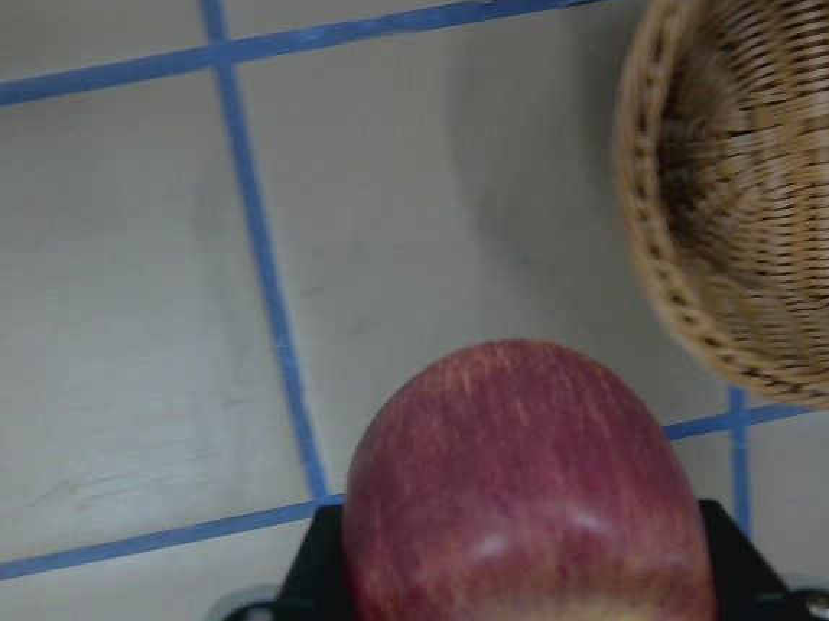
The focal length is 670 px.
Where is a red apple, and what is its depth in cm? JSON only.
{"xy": [522, 503], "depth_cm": 12.0}
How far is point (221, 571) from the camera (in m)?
0.37
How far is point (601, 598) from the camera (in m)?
0.12
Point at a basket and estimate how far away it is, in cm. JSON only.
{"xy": [771, 107], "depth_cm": 33.5}
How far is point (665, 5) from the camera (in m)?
0.26
